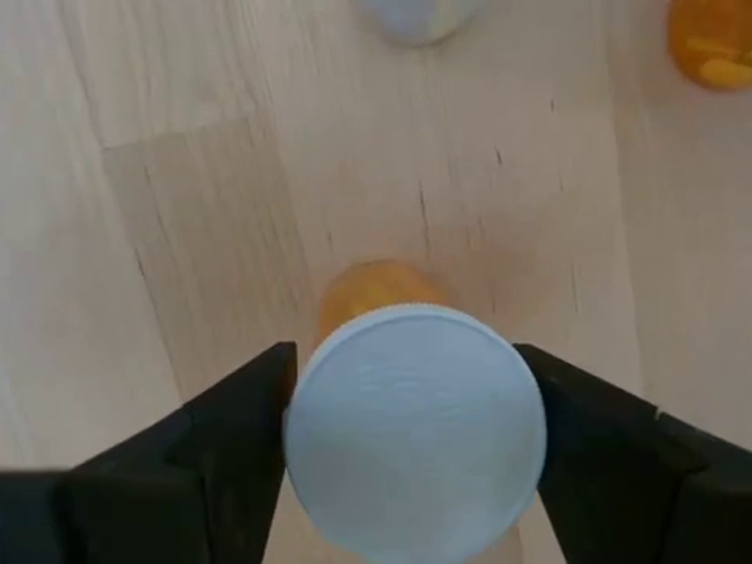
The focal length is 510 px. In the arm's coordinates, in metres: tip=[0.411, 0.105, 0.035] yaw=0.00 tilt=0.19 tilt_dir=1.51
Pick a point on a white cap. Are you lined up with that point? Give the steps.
White cap: at (414, 433)
Spot straight below the gripper: (405, 367)
Error right in the picture ~ -0.001 m
Error up in the picture ~ 0.000 m
Picture right, in the arm's axes = (cos(yaw), sin(yaw)) = (cos(0.00), sin(0.00)) = (1.000, 0.000)
Picture up, in the arm's axes = (-sin(yaw), cos(yaw)) = (0.000, 1.000)
Move = error right * picture right + error up * picture up = -0.001 * (1.000, 0.000) + 0.000 * (0.000, 1.000) = (-0.001, 0.000) m
Target = tip + move = (0.411, 0.105) + (-0.001, 0.000) = (0.410, 0.105) m
Distance to move = sqrt((-0.001)**2 + 0.000**2) = 0.001 m
Lined up (within 0.02 m)? 0.001 < 0.02, so yes
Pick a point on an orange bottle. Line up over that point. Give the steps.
Orange bottle: at (748, 44)
Spot straight below the gripper: (405, 367)
Error right in the picture ~ 0.091 m
Error up in the picture ~ 0.076 m
Picture right, in the arm's axes = (cos(yaw), sin(yaw)) = (cos(0.00), sin(0.00)) = (1.000, 0.000)
Picture up, in the arm's axes = (-sin(yaw), cos(yaw)) = (0.000, 1.000)
Move = error right * picture right + error up * picture up = 0.091 * (1.000, 0.000) + 0.076 * (0.000, 1.000) = (0.091, 0.076) m
Target = tip + move = (0.411, 0.105) + (0.091, 0.076) = (0.502, 0.181) m
Distance to move = sqrt(0.091**2 + 0.076**2) = 0.119 m
Lined up before moving (within 0.02 m)? 0.119 >= 0.02, so no
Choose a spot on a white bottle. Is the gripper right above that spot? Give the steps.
White bottle: at (420, 22)
Spot straight below the gripper: (405, 367)
Error right in the picture ~ 0.007 m
Error up in the picture ~ 0.082 m
Picture right, in the arm's axes = (cos(yaw), sin(yaw)) = (cos(0.00), sin(0.00)) = (1.000, 0.000)
Picture up, in the arm's axes = (-sin(yaw), cos(yaw)) = (0.000, 1.000)
Move = error right * picture right + error up * picture up = 0.007 * (1.000, 0.000) + 0.082 * (0.000, 1.000) = (0.007, 0.082) m
Target = tip + move = (0.411, 0.105) + (0.007, 0.082) = (0.418, 0.187) m
Distance to move = sqrt(0.007**2 + 0.082**2) = 0.082 m
Lined up (within 0.02 m)? 0.082 >= 0.02, so no
